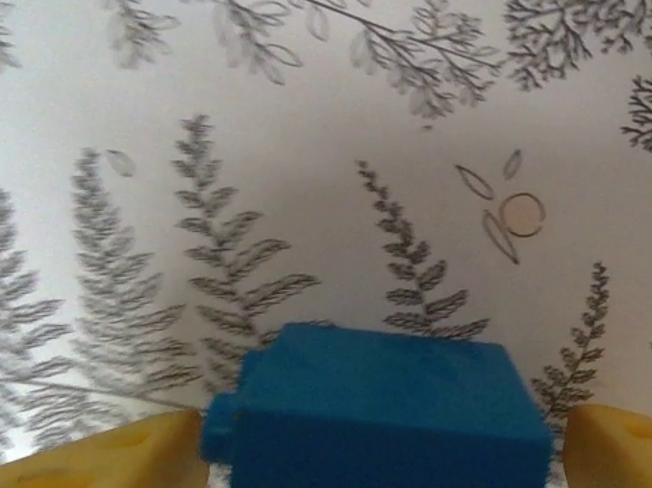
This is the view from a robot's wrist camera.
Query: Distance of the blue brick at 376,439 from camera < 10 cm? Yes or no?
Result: Yes.
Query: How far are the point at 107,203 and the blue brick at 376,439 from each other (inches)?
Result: 2.4
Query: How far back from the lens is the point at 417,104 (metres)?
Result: 0.088
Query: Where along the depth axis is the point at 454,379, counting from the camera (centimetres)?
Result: 7.8
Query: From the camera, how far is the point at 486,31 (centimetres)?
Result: 8.4
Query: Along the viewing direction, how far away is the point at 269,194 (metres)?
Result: 0.094
